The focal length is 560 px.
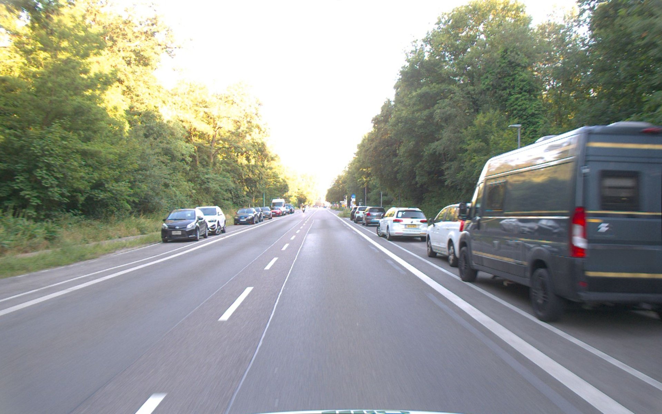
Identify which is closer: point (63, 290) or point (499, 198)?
point (499, 198)

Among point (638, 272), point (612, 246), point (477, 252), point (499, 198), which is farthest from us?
point (477, 252)

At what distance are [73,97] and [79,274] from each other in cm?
1647

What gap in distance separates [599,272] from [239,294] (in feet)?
18.8

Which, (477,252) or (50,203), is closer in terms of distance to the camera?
(477,252)

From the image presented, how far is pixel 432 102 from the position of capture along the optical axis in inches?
1734

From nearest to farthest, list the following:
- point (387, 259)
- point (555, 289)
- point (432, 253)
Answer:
point (555, 289) < point (387, 259) < point (432, 253)

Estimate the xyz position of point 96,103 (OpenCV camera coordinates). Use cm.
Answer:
(-1387, -549, 3214)

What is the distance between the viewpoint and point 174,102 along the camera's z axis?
201ft

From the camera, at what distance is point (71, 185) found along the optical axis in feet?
91.4

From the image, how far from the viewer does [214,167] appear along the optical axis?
74259 millimetres

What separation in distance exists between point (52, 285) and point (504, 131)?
27535 mm

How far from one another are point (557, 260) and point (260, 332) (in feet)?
13.1

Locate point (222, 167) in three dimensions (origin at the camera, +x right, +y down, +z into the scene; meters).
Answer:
(-15.45, -4.69, 75.38)

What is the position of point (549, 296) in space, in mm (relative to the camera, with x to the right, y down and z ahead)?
(2935, 1219, 7660)

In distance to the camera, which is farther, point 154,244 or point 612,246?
point 154,244

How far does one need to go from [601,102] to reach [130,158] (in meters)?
25.6

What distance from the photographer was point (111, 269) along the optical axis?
48.6 ft

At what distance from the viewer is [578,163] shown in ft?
23.2

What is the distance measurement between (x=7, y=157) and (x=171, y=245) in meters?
9.73

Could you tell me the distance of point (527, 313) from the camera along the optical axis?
8.22 meters

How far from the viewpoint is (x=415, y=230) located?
80.6 ft

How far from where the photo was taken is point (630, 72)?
19.8 m
